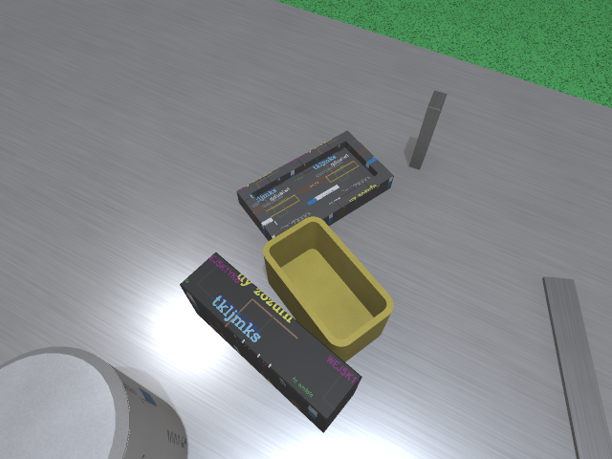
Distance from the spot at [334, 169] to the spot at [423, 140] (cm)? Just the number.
7.4
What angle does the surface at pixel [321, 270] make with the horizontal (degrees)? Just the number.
0
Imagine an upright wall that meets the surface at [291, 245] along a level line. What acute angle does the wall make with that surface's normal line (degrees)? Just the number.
90
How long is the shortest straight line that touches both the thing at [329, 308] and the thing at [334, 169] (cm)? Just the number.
0.6
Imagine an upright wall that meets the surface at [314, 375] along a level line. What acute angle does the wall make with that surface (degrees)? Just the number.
90
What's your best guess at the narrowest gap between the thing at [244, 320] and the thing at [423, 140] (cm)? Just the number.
17.8
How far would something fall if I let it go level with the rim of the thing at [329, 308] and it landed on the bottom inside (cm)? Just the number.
3.9
